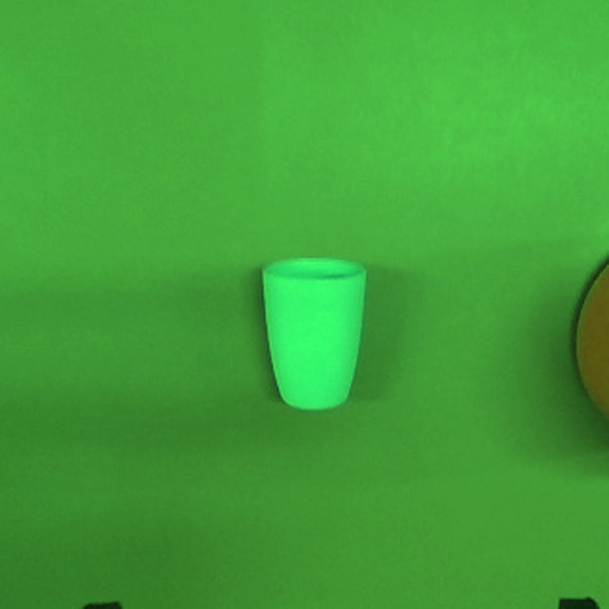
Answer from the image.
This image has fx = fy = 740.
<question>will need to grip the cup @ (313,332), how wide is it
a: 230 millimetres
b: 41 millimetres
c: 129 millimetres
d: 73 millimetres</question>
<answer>d</answer>
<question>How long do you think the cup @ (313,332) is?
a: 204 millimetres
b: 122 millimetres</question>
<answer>b</answer>
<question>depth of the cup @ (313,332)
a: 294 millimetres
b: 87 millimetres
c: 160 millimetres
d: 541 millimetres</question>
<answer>d</answer>
